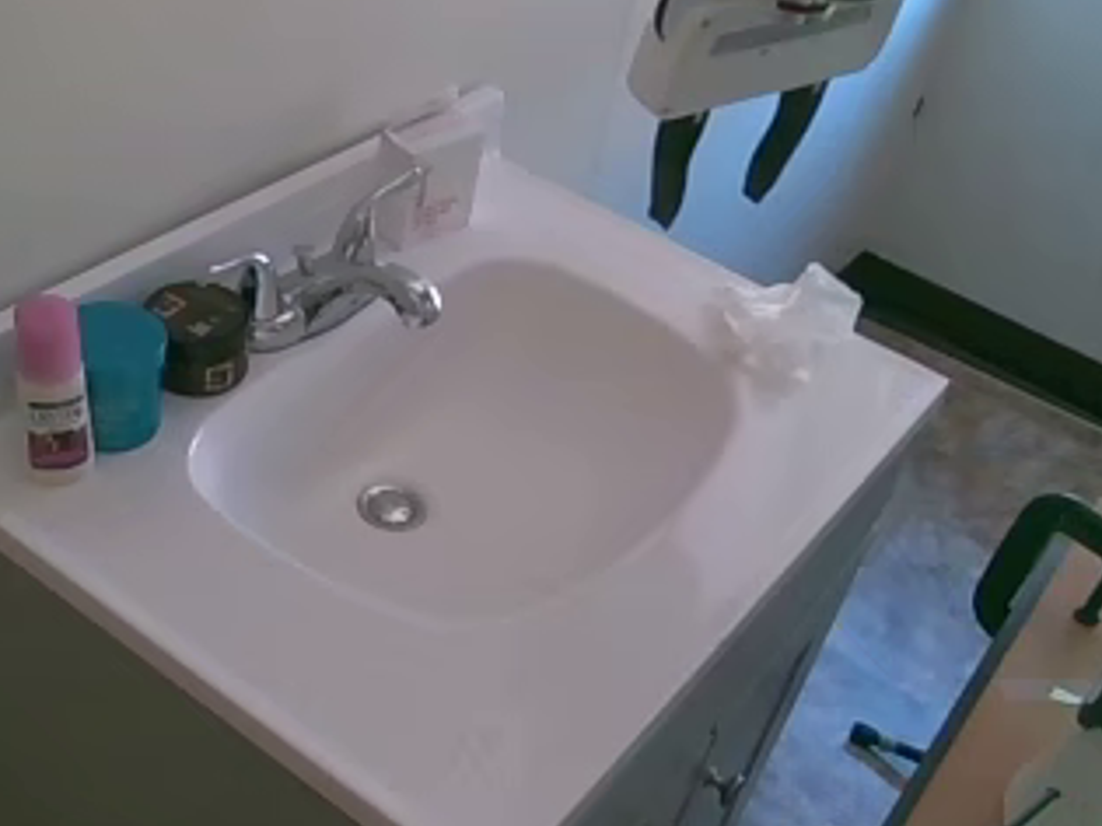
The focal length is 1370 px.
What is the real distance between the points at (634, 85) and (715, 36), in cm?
5.5
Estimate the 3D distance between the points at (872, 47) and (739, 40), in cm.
12.7
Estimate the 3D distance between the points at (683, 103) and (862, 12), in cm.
14.3
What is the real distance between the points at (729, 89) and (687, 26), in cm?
6.9
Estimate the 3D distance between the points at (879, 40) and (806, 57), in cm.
6.6
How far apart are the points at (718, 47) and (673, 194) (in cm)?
11.2
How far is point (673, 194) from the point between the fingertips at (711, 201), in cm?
5.8
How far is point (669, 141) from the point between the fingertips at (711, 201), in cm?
8.3
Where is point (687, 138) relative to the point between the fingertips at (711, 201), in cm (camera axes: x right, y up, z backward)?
-3.2, 2.1, 8.4
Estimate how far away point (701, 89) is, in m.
0.833
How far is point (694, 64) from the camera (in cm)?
81.4
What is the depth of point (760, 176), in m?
0.963
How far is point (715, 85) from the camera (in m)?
0.838
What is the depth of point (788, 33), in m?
0.846
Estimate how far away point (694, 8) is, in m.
0.789
